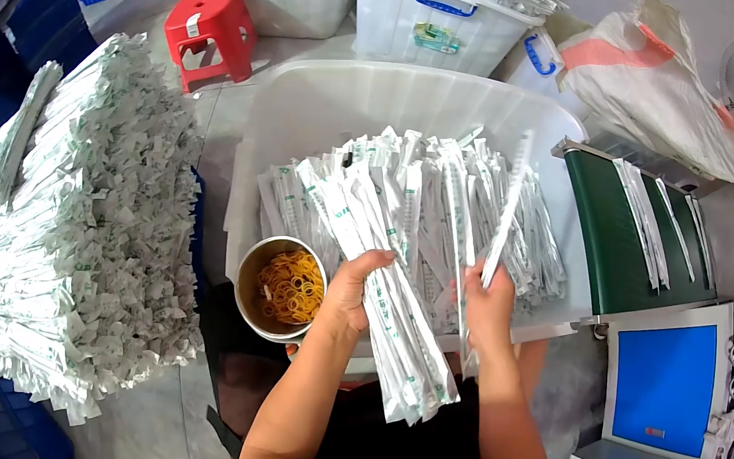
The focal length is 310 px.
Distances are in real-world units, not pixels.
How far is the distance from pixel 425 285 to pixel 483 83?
0.424 meters

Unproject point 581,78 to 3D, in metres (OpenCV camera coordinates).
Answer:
(0.570, -0.442, 0.623)

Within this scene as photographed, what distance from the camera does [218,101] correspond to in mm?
983

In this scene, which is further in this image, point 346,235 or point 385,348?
point 346,235

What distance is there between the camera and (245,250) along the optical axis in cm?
43.1

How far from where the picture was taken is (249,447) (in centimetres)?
24.1

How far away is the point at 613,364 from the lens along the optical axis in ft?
2.218

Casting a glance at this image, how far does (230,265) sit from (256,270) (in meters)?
0.044

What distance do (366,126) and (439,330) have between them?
19.60 inches

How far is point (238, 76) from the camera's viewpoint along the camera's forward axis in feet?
3.165

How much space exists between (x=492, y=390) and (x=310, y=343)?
0.680 feet

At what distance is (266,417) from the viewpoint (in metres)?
0.259

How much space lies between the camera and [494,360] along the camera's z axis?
0.287 meters

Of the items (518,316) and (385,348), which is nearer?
(385,348)

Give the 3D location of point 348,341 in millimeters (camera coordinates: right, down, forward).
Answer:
(-21, 122, 325)

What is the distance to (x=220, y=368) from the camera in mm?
361

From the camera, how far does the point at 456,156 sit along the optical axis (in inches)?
14.83

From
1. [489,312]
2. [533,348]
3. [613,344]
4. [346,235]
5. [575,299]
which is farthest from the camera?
[613,344]

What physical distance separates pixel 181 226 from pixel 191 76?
74.3cm

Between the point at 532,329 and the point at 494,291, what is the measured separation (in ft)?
0.589

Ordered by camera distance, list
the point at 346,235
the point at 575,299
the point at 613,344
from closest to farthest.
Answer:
the point at 346,235, the point at 575,299, the point at 613,344

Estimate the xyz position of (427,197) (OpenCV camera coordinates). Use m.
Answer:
(0.103, -0.056, 0.524)
